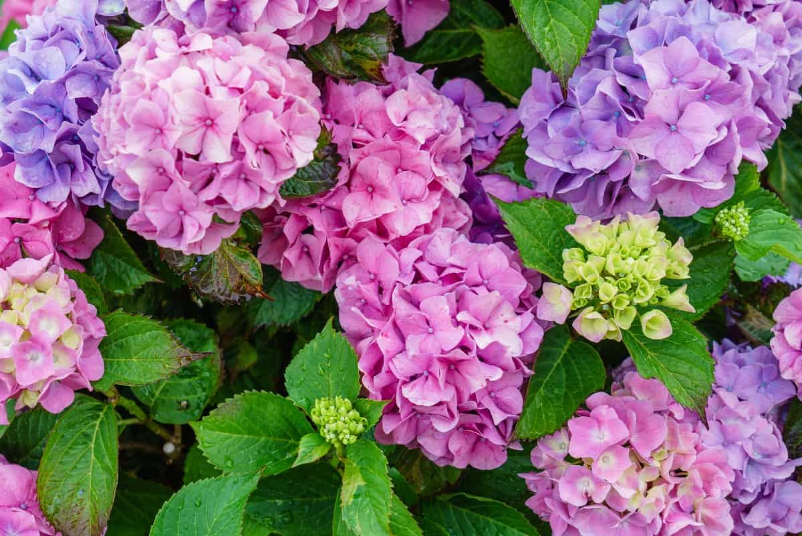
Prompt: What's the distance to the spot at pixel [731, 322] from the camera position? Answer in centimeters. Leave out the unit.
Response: 104.1

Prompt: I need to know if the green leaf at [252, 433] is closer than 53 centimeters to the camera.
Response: No.

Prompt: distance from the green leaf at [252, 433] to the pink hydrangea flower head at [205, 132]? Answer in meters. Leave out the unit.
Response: 0.212

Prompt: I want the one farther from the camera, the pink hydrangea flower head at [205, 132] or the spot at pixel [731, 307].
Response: spot at pixel [731, 307]

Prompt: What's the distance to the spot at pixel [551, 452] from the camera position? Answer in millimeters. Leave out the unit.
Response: 888

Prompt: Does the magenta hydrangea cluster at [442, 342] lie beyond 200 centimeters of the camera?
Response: No.

